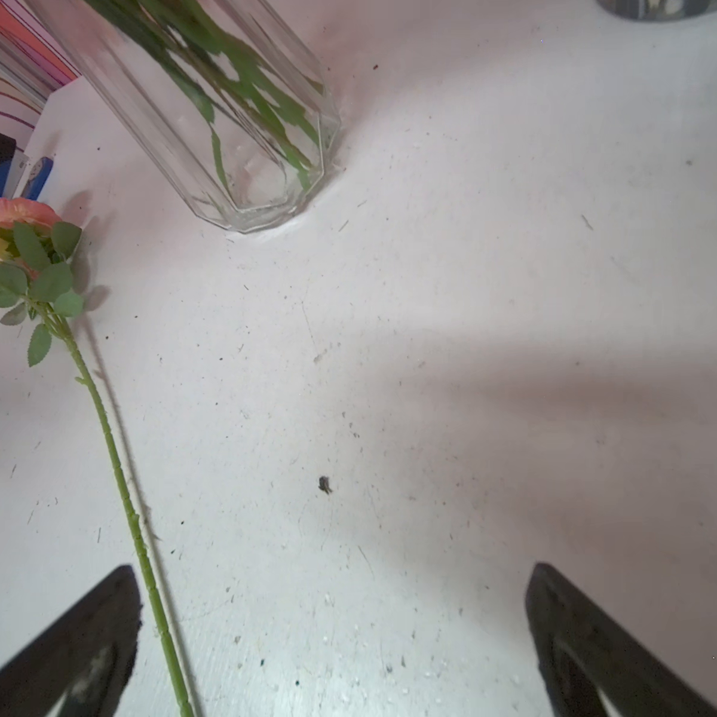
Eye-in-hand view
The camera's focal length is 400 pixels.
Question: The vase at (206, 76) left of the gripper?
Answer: yes

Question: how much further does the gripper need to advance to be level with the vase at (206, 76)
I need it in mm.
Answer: 168 millimetres

